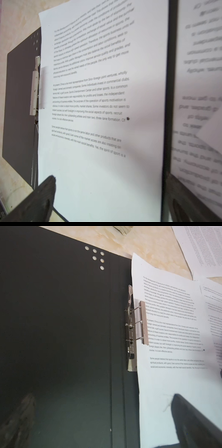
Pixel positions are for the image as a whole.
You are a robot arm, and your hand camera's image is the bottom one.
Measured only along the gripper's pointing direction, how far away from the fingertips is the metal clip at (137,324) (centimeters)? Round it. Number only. 14
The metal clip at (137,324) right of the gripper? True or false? true
